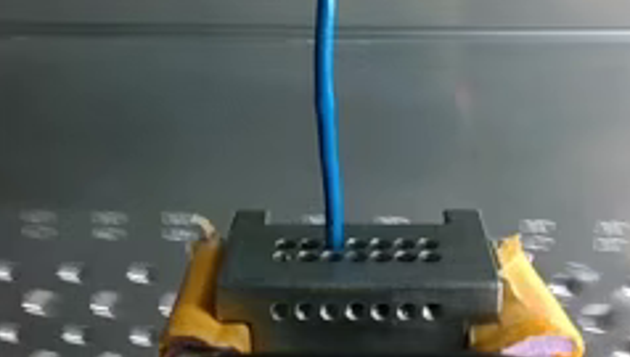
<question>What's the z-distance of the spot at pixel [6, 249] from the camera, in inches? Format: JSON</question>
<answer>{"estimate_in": 9.2}</answer>
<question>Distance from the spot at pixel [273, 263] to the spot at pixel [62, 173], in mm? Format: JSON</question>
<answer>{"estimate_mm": 125}</answer>
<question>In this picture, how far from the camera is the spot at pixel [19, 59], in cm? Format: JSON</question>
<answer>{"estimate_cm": 21.6}</answer>
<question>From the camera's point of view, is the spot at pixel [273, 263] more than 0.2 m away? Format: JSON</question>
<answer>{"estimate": false}</answer>
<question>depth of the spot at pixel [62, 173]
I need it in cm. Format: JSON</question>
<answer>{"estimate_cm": 22.5}</answer>
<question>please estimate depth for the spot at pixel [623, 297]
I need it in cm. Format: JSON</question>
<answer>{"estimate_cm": 22.1}</answer>
